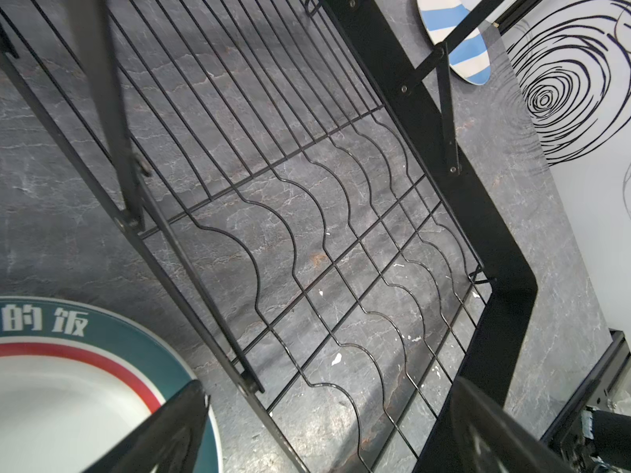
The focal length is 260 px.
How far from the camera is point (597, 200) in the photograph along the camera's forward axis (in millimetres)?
539

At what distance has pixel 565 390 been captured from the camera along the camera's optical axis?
378 millimetres

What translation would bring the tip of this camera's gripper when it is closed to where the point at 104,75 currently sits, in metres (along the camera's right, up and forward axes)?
(-0.047, 0.081, -0.040)

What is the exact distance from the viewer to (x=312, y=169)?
0.824 ft

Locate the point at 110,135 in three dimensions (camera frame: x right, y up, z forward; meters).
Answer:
(-0.053, 0.024, 0.072)

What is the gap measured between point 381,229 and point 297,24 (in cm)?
23.0

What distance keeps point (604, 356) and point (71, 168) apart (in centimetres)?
79.4

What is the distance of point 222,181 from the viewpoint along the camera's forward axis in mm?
211

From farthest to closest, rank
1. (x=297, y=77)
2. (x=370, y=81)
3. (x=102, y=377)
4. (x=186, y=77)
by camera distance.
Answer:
(x=370, y=81)
(x=297, y=77)
(x=186, y=77)
(x=102, y=377)

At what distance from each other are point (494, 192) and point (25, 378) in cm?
54.1

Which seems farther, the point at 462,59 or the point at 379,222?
the point at 462,59

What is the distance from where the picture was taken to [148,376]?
156 mm

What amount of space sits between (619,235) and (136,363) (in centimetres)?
82.5

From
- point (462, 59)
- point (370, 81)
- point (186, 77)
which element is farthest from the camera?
point (462, 59)

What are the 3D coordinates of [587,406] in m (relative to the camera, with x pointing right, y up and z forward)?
(0.412, -0.240, 0.372)

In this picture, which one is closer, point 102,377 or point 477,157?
point 102,377

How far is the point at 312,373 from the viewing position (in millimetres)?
210

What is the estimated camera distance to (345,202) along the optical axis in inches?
10.23

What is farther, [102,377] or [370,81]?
[370,81]

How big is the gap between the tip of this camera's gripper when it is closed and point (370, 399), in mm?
161

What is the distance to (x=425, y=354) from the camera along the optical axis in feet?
0.87

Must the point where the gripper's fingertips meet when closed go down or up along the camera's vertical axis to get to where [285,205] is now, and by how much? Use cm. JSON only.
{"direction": "up", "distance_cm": 7.6}

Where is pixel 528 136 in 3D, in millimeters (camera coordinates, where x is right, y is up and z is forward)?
(465, 204, 549)

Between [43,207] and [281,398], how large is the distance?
7.42 inches

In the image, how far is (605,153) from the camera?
1.725 feet

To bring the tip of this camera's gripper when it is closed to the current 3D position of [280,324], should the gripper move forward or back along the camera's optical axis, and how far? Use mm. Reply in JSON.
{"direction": "forward", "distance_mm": 113}

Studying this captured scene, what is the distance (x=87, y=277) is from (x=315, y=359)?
0.527 feet
